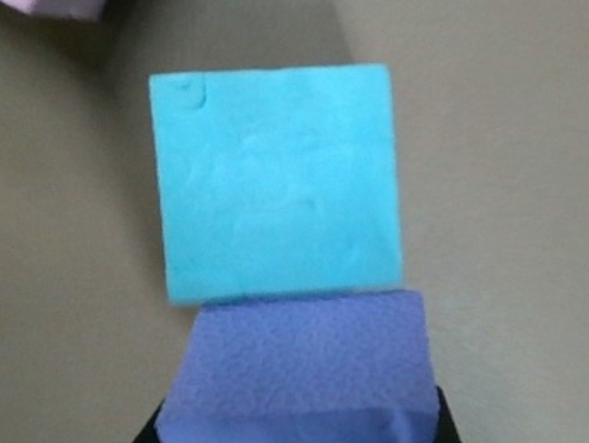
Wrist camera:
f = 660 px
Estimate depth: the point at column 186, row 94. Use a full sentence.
Looking through the camera, the point at column 186, row 94 is about 16.8 cm away.
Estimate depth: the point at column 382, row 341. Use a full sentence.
Looking through the camera, the point at column 382, row 341 is about 14.8 cm away.
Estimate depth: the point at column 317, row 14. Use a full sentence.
Looking through the camera, the point at column 317, row 14 is about 22.0 cm away.
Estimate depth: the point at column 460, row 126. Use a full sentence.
Looking through the camera, the point at column 460, row 126 is about 22.9 cm away.
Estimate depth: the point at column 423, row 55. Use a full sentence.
Looking through the camera, the point at column 423, row 55 is about 22.3 cm away.
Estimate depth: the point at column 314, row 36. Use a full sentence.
Looking through the camera, the point at column 314, row 36 is about 22.2 cm away.
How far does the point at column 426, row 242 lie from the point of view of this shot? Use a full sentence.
The point at column 426, row 242 appears at a camera distance of 23.9 cm.
